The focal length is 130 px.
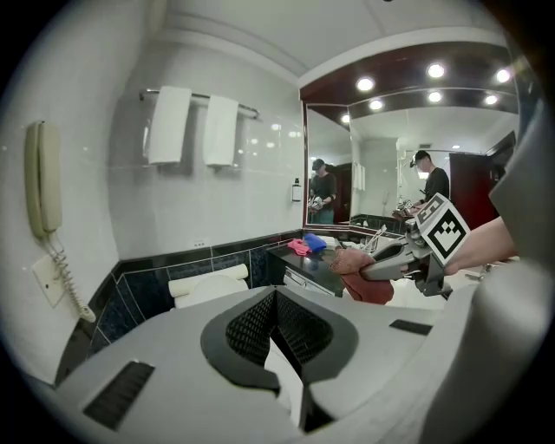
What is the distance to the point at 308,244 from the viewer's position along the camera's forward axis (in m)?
0.840

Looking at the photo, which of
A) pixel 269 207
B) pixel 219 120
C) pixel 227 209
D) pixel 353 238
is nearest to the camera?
pixel 219 120

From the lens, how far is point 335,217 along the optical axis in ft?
3.351

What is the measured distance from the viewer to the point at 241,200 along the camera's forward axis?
27.57 inches

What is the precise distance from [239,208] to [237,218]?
5.9cm

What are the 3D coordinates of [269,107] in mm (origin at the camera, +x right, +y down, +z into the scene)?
(-36, -737, 698)

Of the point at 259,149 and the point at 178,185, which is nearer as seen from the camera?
the point at 178,185

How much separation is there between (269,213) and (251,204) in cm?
13.7

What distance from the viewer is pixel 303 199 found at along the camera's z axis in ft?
3.290

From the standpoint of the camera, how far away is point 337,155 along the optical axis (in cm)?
93.0

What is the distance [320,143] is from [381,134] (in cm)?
58.1

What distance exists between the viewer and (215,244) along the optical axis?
647 mm

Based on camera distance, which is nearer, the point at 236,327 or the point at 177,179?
the point at 236,327

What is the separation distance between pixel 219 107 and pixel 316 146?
0.751m

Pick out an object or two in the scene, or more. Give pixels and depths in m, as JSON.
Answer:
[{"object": "cloth", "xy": [368, 285], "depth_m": 0.194}, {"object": "toilet", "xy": [209, 287], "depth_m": 0.468}]

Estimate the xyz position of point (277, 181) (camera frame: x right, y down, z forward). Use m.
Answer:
(0.014, -0.249, 0.829)

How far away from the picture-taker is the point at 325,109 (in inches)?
33.67

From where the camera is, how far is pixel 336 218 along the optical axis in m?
1.021
